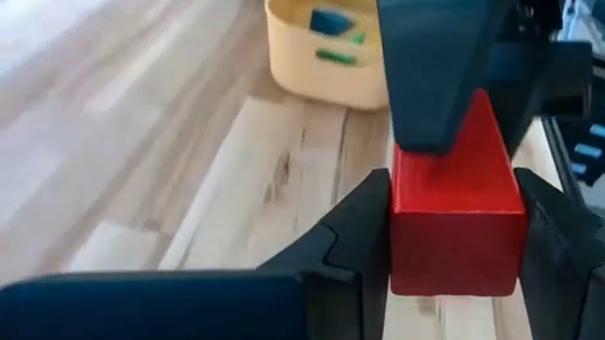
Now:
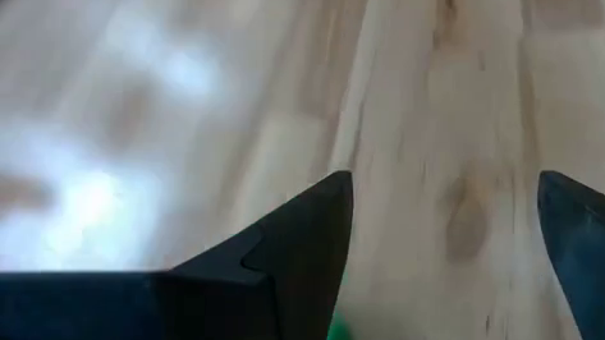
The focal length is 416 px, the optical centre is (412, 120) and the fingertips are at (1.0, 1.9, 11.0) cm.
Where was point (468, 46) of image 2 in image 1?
[289, 208]
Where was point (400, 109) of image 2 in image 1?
[225, 244]
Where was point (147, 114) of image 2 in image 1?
out of view
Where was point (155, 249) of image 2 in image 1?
out of view
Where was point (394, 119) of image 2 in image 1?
[218, 251]
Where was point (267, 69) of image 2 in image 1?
[116, 172]
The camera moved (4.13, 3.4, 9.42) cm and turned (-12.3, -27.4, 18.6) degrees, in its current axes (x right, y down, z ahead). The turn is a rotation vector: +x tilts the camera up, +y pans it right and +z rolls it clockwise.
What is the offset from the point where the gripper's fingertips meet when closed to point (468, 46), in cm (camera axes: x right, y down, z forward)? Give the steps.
Same point in image 1: (289, 208)
Lens distortion: small
Without the rotation = (289, 208) rotated by (12.3, 27.4, -18.6) degrees = (509, 118)
Parallax in y = 118 − 46 = 72 px
Pixels from centre = 118 − 120 = -2 px
Depth = (focal length × move down − pixels from centre × move ahead) / parallax = (416 × 3.4 − (-2) × 9.42) / 72 = (1414.4 − (-18.84)) / 72 = 1433.24 / 72 = 19.9 cm
Right of the camera = (x − centre x) × depth / focal length = (468 − 412) × 19.9 / 416 = 2.7 cm
Down from the camera = (y − centre y) × depth / focal length = (46 − 120) × 19.9 / 416 = -3.5 cm
From the fingertips = (right, down, depth) − fingertips = (2.7, -3.5, 19.9) − (1.0, 1.9, 11.0) = (1.7, -5.4, 8.9) cm
Between the fingers? no
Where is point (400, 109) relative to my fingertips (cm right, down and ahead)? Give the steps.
Same point in image 1: (225, 244)
Lens distortion: small
Without the rotation = (225, 244) rotated by (12.3, 27.4, -18.6) degrees = (465, 162)
Parallax in x = 465 − 400 = 65 px
Pixels from centre = 465 − 412 = 53 px
Depth = (focal length × move right − pixels from centre × move ahead) / parallax = (416 × 4.13 − 53 × 9.42) / 65 = (1718.08 − 499.26) / 65 = 1218.82 / 65 = 18.8 cm
Right of the camera = (x − centre x) × depth / focal length = (400 − 412) × 18.8 / 416 = -0.5 cm
Down from the camera = (y − centre y) × depth / focal length = (109 − 120) × 18.8 / 416 = -0.5 cm
From the fingertips = (right, down, depth) − fingertips = (-0.5, -0.5, 18.8) − (1.0, 1.9, 11.0) = (-1.5, -2.4, 7.8) cm
Between the fingers? no
